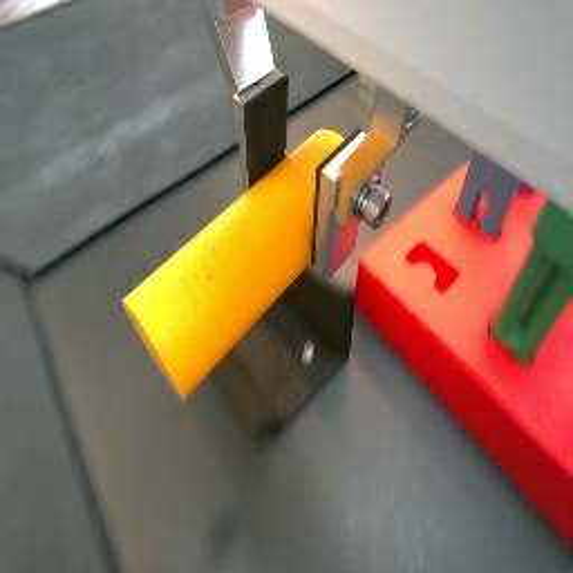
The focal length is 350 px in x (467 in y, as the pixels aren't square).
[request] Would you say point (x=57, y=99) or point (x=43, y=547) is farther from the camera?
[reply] Point (x=57, y=99)
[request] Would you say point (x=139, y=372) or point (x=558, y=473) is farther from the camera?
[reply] Point (x=139, y=372)
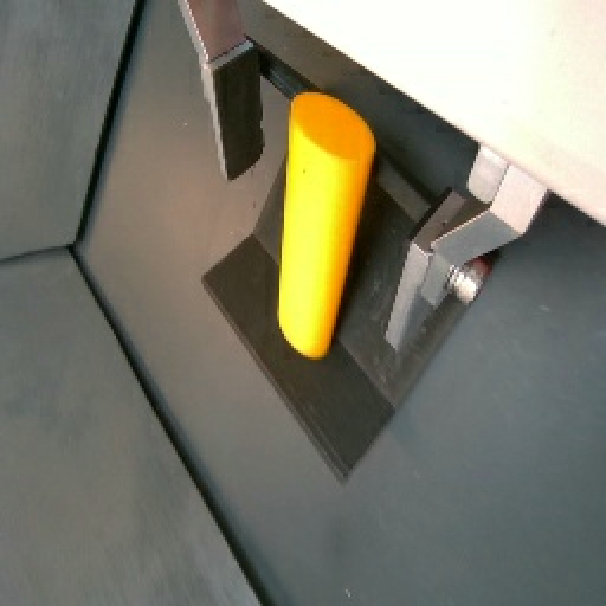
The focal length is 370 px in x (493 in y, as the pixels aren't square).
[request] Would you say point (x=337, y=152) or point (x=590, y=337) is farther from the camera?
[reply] Point (x=590, y=337)
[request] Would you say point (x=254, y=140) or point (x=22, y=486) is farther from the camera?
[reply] Point (x=22, y=486)
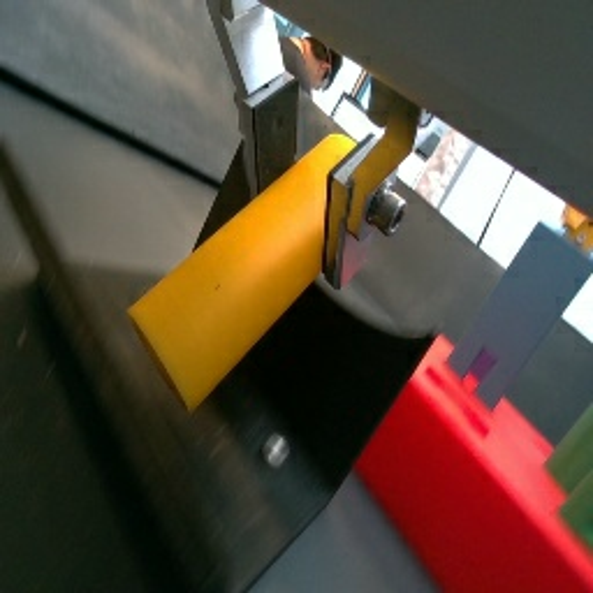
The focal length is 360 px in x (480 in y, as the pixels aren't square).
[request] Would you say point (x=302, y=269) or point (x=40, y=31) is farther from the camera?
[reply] Point (x=40, y=31)
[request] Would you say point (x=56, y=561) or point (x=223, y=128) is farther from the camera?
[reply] Point (x=223, y=128)
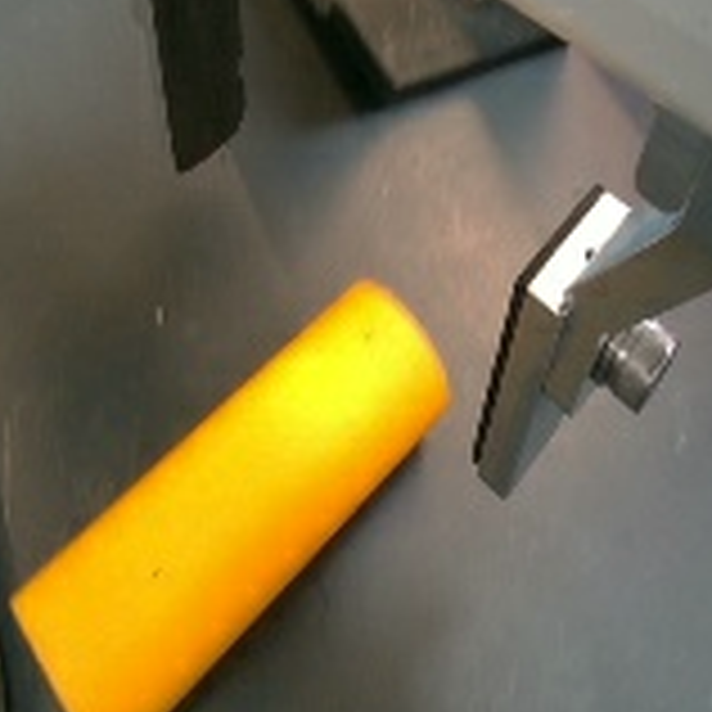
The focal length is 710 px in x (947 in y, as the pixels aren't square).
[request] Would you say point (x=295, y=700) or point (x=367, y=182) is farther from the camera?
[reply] Point (x=367, y=182)
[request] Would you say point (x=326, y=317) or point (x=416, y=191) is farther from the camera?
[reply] Point (x=416, y=191)
